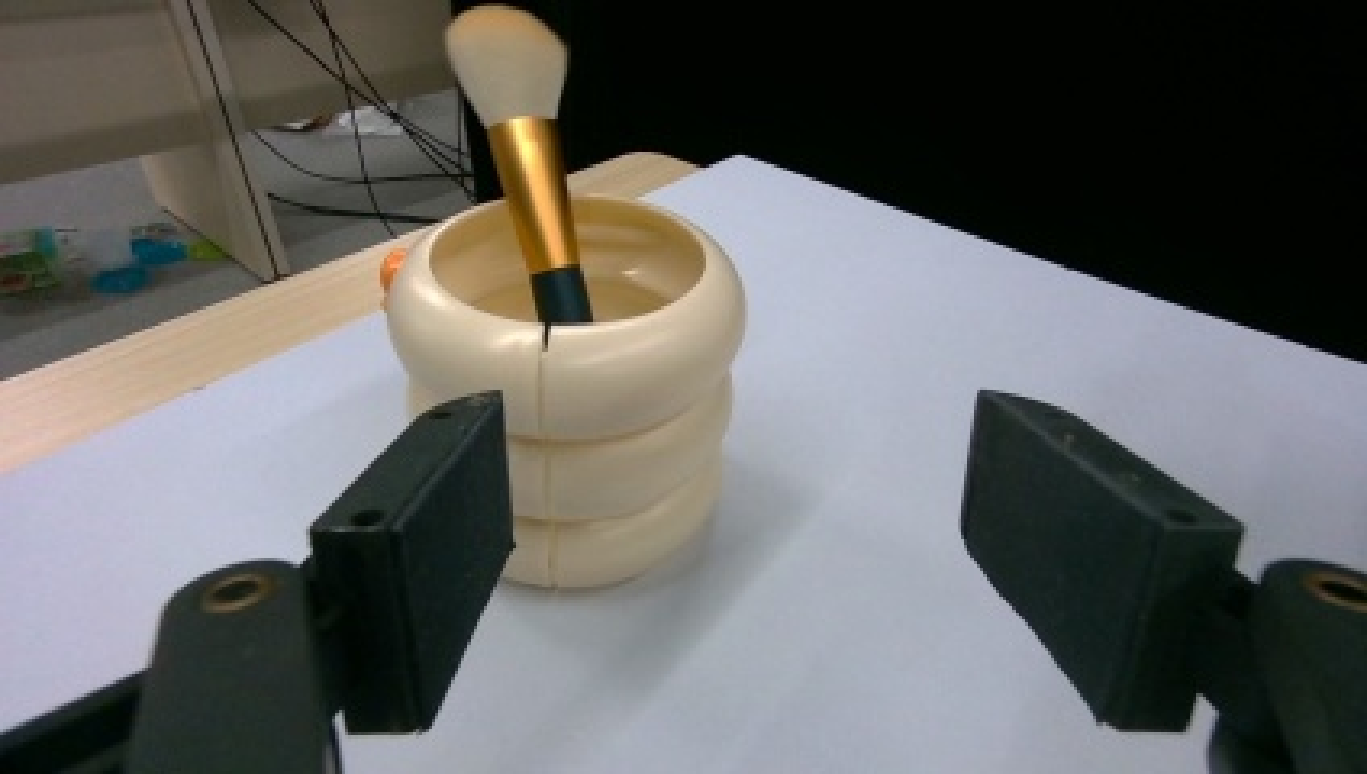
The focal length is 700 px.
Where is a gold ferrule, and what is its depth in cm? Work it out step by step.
Position in the image: (523, 137)
Endpoints: (520, 121), (550, 270)
Size in the image = sqrt((550 - 520)^2 + (270 - 121)^2) = 152 px
True size ≈ 4.5 cm
Distance = focal length * true size / size in the image = 700 * 4.5 / 152 = 20.7 cm
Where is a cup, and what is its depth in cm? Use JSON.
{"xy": [614, 382], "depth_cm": 17.5}
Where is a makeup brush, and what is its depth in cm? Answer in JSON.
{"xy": [511, 56], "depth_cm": 20.4}
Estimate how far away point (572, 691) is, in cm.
20.3
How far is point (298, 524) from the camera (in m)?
0.243
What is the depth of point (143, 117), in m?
1.331
